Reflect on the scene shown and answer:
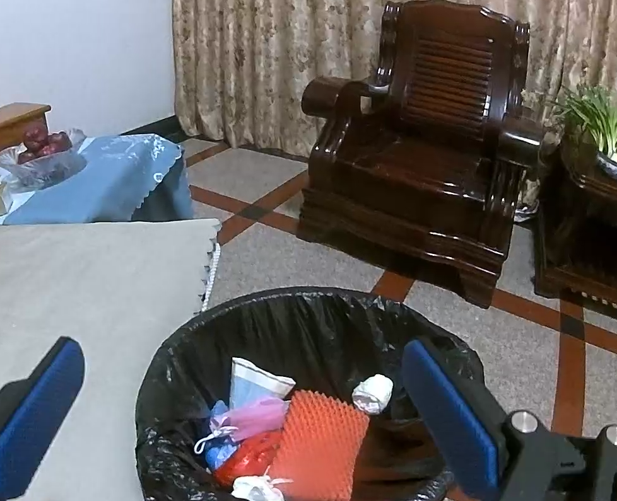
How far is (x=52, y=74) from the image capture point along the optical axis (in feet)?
5.419

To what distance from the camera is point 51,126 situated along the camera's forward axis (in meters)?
1.767

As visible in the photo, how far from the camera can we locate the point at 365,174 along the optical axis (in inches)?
51.55

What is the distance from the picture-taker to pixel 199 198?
1845 millimetres

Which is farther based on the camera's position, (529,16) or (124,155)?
(529,16)

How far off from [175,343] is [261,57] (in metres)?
2.165

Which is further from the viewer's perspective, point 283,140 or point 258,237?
point 283,140

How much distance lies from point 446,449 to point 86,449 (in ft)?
1.221

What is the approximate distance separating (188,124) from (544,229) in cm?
238.1

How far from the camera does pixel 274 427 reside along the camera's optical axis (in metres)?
0.424

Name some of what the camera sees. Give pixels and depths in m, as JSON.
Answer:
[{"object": "bench", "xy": [9, 276], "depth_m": 0.512}, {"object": "black-lined bin", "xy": [180, 490], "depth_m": 0.250}]

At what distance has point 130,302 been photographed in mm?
501

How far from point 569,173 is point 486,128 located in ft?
1.505

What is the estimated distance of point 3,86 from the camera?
1402mm

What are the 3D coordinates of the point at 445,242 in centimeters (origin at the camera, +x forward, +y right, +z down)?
(124.9, 46.5, -2.4)

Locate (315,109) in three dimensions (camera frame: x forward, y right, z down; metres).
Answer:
(1.310, 0.036, -0.497)

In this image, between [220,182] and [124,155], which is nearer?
[124,155]

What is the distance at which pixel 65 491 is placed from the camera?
0.265m
